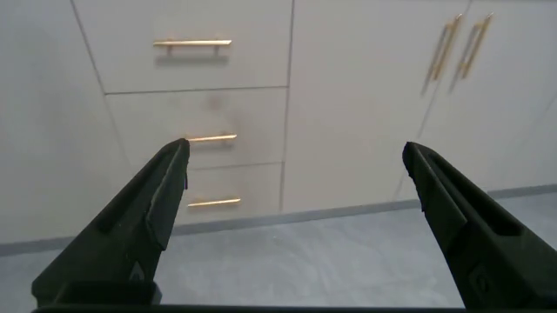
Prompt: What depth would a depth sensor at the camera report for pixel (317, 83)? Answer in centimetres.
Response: 73.4 centimeters.

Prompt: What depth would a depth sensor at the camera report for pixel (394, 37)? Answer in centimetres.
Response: 69.6 centimeters.

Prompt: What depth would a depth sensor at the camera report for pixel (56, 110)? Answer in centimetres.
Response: 62.5 centimeters.

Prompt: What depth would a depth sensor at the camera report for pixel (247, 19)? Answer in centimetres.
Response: 60.1 centimeters.

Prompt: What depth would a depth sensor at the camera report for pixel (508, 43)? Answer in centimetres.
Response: 75.3 centimeters.

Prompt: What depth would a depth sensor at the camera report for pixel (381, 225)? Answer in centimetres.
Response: 104.3 centimeters.

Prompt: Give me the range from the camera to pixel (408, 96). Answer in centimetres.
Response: 81.8 centimeters.

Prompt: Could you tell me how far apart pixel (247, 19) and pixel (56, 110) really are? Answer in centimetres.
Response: 46.8 centimeters.

